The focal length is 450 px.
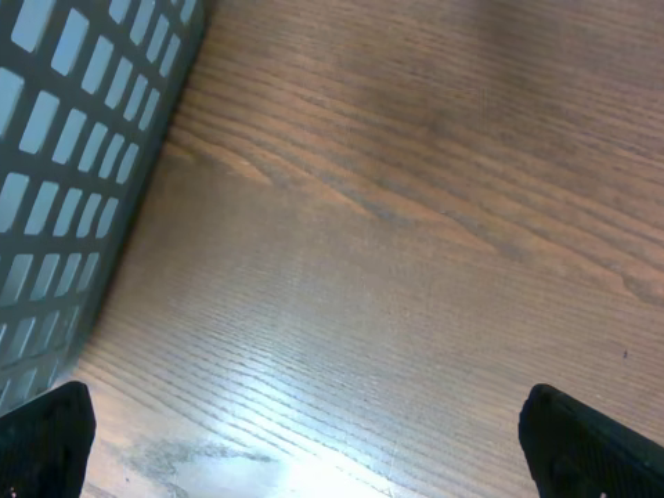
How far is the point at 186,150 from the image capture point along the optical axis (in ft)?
1.076

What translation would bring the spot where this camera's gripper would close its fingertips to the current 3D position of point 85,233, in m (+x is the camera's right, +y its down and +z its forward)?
(-0.138, -0.043, 0.159)

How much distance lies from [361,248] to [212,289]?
0.366ft

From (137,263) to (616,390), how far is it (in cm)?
33.9

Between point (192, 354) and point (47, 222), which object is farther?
point (192, 354)

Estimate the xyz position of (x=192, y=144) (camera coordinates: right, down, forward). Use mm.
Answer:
(-104, -78, 328)

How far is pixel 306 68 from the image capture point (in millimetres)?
324

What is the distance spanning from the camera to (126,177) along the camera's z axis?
28.2 centimetres

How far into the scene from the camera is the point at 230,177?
0.325 m

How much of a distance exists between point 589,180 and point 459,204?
8.5cm

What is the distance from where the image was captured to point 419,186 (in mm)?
315

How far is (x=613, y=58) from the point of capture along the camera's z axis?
0.310 m

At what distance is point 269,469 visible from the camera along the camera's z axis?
0.313 meters

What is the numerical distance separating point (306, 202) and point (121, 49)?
150 mm

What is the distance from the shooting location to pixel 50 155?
197mm

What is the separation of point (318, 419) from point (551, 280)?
0.600 feet

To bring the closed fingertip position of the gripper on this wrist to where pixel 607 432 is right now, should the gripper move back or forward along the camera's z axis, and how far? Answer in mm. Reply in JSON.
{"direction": "back", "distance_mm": 21}

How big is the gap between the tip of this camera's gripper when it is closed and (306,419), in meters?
0.234

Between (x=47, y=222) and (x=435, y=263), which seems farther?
(x=435, y=263)

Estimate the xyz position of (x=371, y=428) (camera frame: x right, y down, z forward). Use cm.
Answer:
(2.7, 12.3, 30.9)

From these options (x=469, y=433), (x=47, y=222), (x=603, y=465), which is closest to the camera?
(x=603, y=465)

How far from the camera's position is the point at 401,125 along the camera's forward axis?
0.318m

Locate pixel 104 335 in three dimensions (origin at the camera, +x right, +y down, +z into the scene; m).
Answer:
(-0.171, 0.065, 0.325)

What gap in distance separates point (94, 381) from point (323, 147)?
243 mm

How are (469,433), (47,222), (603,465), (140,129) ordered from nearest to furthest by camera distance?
(603,465) → (47,222) → (140,129) → (469,433)

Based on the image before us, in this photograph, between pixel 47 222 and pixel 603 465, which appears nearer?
pixel 603 465

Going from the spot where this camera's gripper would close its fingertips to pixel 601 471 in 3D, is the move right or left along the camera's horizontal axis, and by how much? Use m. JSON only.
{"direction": "right", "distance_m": 0.050}
